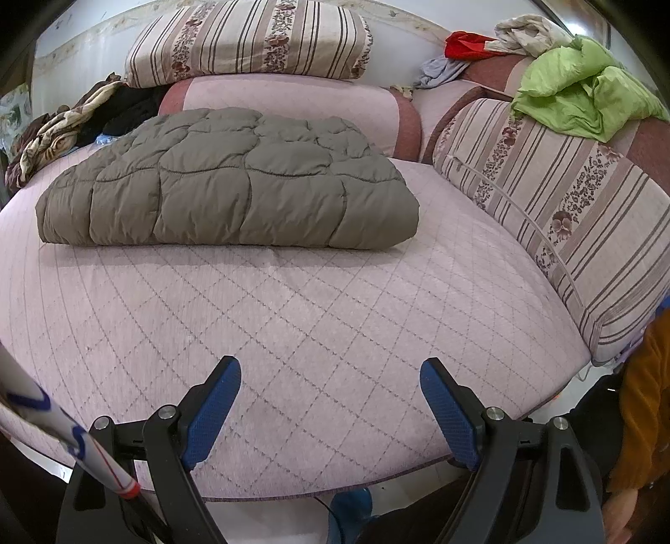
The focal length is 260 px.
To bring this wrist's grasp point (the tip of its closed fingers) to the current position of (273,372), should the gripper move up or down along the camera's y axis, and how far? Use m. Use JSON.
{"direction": "down", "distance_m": 0.028}

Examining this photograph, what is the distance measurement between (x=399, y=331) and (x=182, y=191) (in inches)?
10.04

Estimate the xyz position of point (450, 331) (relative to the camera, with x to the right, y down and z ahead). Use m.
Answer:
(0.127, 0.046, 0.250)

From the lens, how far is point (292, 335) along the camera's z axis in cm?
21.4

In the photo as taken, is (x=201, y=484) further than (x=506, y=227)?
No

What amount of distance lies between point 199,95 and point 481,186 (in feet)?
2.624

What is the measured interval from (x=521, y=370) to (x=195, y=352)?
33.6 cm

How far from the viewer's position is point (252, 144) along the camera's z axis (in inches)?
10.27

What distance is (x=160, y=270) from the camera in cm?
23.0

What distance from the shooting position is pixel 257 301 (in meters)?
0.231

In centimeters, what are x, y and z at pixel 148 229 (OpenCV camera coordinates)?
(-19.3, -6.3, 21.6)

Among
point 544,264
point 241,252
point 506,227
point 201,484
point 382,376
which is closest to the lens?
point 201,484

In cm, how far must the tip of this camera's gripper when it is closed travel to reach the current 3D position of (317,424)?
7.4

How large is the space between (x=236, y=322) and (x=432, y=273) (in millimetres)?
242

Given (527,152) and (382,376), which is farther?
(527,152)

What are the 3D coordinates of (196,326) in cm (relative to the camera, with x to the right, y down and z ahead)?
(-11.5, 3.2, 19.6)

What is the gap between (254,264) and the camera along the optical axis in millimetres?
267

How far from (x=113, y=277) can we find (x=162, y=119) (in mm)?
327

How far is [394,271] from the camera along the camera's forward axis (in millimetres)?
303

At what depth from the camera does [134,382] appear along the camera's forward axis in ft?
0.478

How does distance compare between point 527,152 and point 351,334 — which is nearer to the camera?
point 351,334

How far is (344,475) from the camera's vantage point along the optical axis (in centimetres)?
15.1

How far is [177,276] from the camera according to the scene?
23.1 centimetres

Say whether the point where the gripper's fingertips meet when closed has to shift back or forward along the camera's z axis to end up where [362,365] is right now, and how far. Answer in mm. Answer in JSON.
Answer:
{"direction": "forward", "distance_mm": 78}

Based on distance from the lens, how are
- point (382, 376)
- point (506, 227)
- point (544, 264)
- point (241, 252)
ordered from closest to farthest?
point (382, 376) < point (241, 252) < point (544, 264) < point (506, 227)

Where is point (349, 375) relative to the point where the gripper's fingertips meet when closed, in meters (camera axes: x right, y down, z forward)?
(0.014, 0.034, 0.070)

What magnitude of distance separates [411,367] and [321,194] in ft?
0.615
